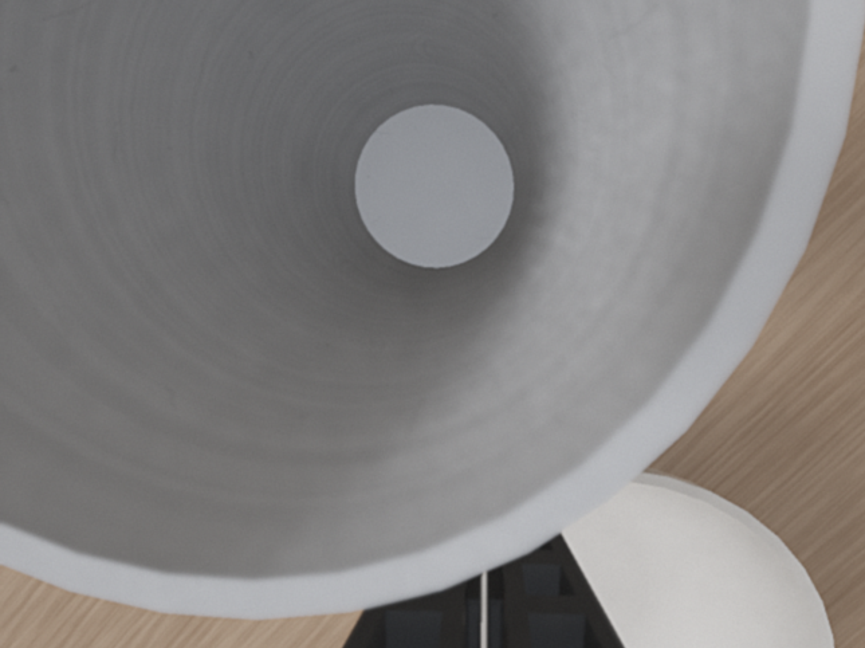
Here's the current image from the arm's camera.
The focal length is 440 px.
Prompt: Which way is the bowl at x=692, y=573 from the hand, and how far along each of the hand's axes (inches)?
Response: For the tool tip to get to the bowl, move it 3 in to the right, 2 in down and 1 in forward.

Prompt: For the fingertips to meet the point at x=812, y=290, what sideways, vertical and forward/back shift is required (inches)?
Response: The three-part move needed to put the fingertips on the point at x=812, y=290 is 4 in to the right, 1 in up and 1 in forward.

Prompt: side-to-side offset of the point at x=385, y=181 from fingertips
Answer in inches.
Response: Taken left-right from the claw, the point at x=385, y=181 is located 1 in to the left.

Prompt: Please estimate the fingertips' distance from the cup. Answer in inches.
Response: The cup is located 3 in from the end effector's fingertips.

Prompt: On the wrist camera, does the arm need to shift up or down to be pointed dead at the point at x=385, y=181?
Response: To face the point at x=385, y=181 head-on, the arm should shift in its camera frame up.

Prompt: how far ahead along the gripper direction is the point at x=515, y=171
Answer in inches.
Response: The fingertips would draw even with the point at x=515, y=171 after a forward move of 1 in.

